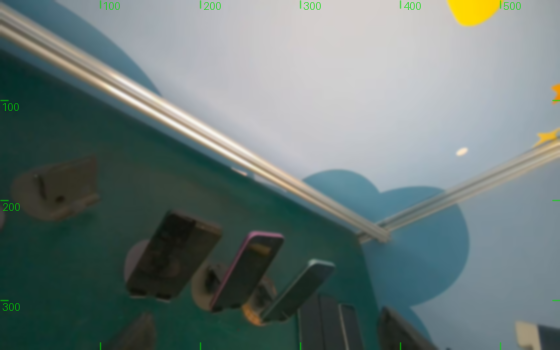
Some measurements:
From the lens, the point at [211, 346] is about 13 in away.
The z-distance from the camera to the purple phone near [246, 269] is 12 in.
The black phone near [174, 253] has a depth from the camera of 10 in.
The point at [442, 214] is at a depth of 29 in.
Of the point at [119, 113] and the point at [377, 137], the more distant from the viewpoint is the point at [377, 137].
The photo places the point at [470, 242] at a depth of 26 in.
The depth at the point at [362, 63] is 17 in.
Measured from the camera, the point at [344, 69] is 17 in away.
